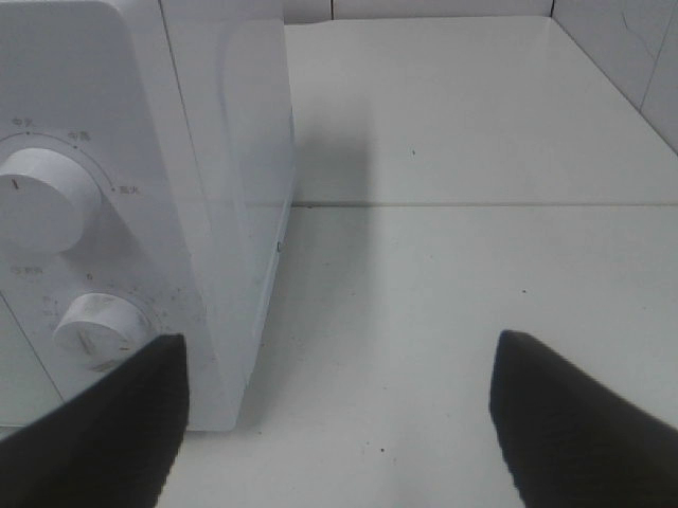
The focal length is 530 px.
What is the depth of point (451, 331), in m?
0.39
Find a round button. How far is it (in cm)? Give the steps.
Pixel: (50, 198)
Endpoints: (50, 150), (50, 252)
Span in the image = 252 - 150 = 102 px
Actual span ≈ 3.9 cm
Depth = focal length × actual span / span in the image = 530 × 3.9 / 102 = 20.3 cm
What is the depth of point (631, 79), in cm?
66.9
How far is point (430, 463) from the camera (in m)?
0.31
